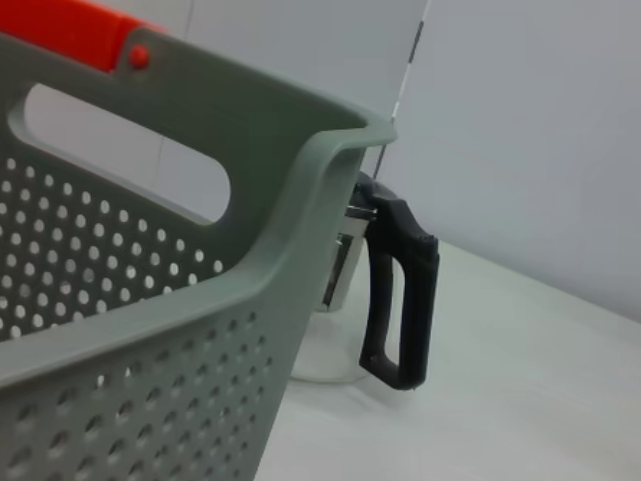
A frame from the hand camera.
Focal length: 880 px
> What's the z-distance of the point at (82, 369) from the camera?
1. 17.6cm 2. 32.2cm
1
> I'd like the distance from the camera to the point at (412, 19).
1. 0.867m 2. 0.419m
1
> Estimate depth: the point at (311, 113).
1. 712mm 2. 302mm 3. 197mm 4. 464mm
2
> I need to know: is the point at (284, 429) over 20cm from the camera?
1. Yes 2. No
1
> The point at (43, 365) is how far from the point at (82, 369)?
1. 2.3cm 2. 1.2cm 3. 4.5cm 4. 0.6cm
1
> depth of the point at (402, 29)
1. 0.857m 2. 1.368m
1
